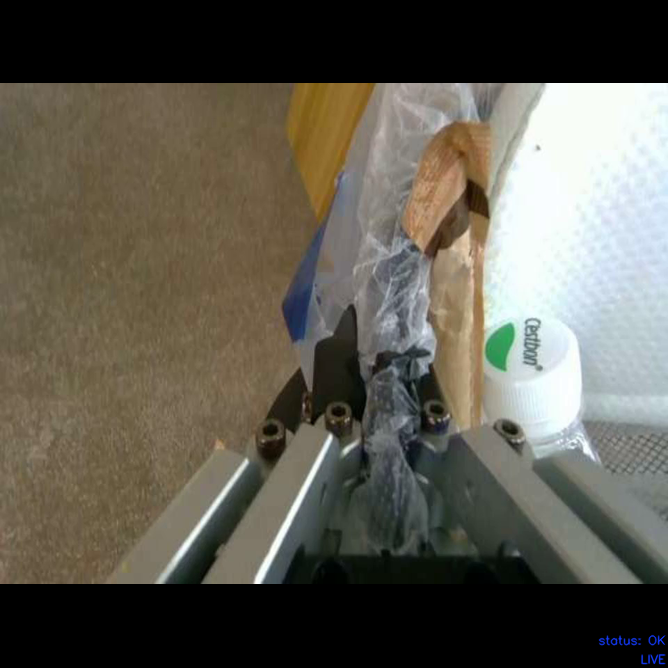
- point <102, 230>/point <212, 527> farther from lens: point <102, 230>
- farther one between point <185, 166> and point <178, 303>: point <185, 166>
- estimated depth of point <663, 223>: 13.0 cm
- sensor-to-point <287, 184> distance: 61.6 cm
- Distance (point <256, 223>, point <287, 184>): 10.4 cm
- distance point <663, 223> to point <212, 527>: 17.6 cm
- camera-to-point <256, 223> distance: 55.0 cm
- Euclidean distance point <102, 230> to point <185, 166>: 15.6 cm
